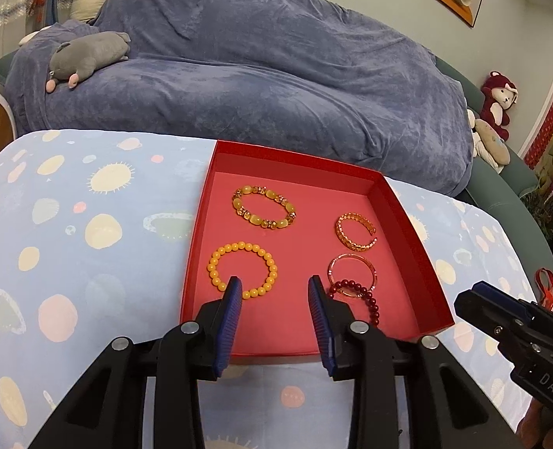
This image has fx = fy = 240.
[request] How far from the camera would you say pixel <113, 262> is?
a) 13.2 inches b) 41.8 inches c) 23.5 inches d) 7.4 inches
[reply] d
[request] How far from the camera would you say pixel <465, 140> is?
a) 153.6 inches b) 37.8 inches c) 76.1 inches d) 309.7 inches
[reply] b
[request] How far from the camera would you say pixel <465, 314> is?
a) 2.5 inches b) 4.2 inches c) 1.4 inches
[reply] b
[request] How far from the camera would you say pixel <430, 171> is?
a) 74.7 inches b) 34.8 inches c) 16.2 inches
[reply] b
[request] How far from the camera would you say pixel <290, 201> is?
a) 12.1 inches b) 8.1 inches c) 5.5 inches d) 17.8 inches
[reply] a
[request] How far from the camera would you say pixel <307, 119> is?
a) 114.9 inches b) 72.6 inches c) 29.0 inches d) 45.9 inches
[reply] c
